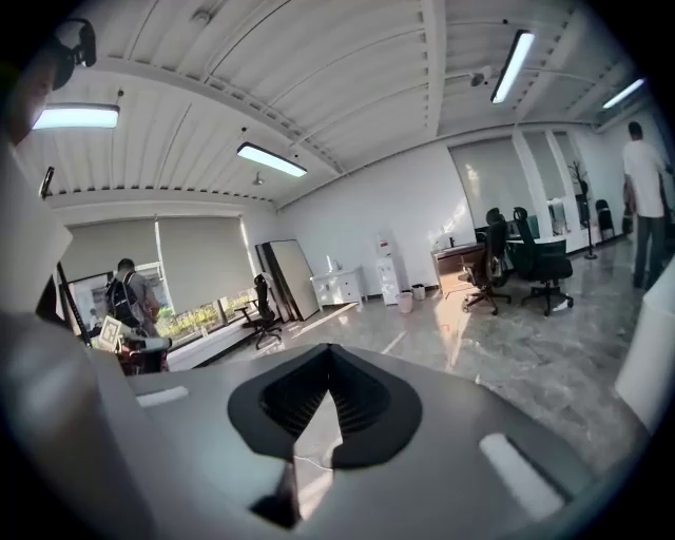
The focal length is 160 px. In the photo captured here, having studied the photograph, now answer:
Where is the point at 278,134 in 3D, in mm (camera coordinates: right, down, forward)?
(-682, -1640, 1568)

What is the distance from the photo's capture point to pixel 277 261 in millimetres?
3323

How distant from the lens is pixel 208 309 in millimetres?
2517

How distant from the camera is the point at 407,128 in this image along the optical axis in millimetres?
2110

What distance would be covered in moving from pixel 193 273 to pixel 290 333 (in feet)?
6.858

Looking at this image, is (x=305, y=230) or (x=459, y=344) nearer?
(x=459, y=344)

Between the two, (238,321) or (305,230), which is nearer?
(238,321)

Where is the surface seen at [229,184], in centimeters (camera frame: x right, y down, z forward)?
(-200.4, -159.8, 252.0)

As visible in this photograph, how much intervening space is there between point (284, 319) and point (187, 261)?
2282 mm

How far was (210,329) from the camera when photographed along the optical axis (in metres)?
2.462

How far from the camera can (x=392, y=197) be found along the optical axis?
2926mm

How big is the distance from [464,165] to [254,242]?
472.9 cm

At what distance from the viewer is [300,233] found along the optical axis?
405.8 cm

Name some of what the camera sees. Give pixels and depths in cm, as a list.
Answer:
- white cabinet [339,284]: 327.7 cm

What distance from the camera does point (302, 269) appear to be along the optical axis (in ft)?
12.606

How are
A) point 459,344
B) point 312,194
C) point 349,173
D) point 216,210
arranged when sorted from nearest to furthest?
point 459,344, point 216,210, point 349,173, point 312,194

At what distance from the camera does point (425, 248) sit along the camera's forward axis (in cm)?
283.5

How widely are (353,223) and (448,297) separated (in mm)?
2361
